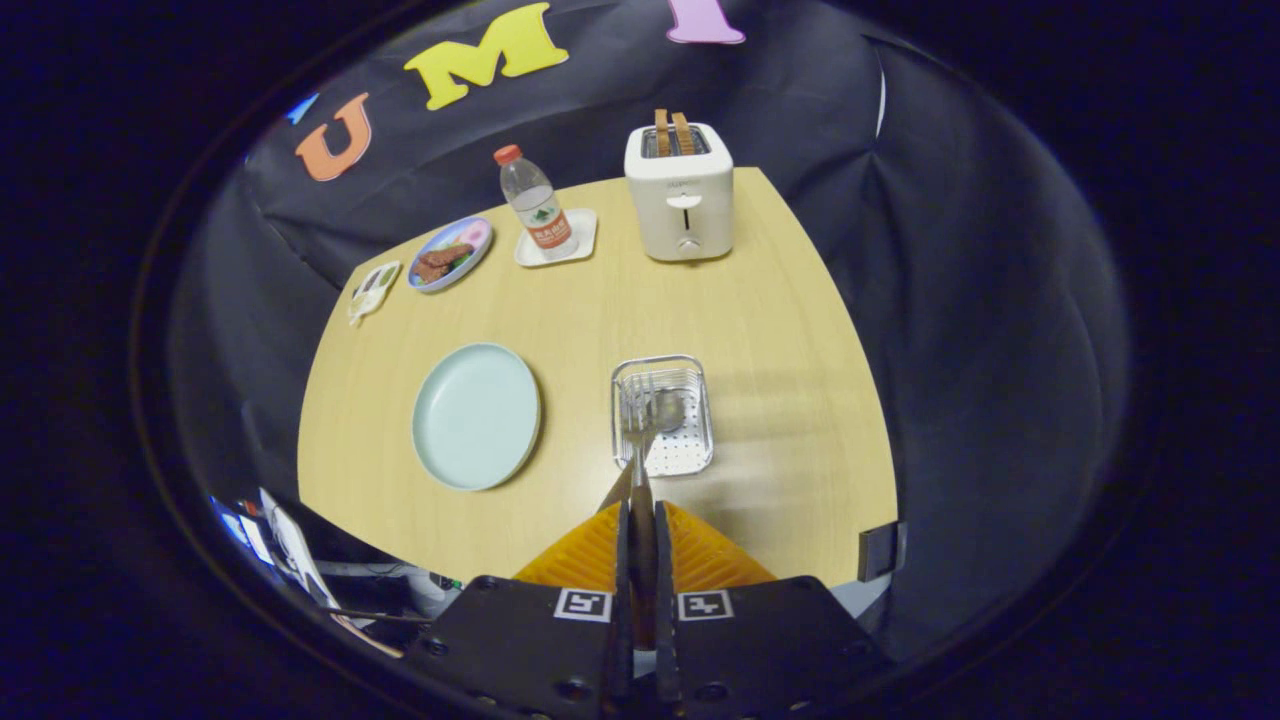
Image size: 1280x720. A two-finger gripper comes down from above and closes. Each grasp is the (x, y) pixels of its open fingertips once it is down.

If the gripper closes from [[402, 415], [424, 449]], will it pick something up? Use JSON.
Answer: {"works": false, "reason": "finger_hits_object"}

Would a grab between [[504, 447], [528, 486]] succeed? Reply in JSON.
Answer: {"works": true}

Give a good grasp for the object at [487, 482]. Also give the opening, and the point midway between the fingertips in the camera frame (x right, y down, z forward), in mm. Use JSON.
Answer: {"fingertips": [[508, 442], [539, 471]], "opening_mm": 58, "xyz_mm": [-143, 116, 332]}

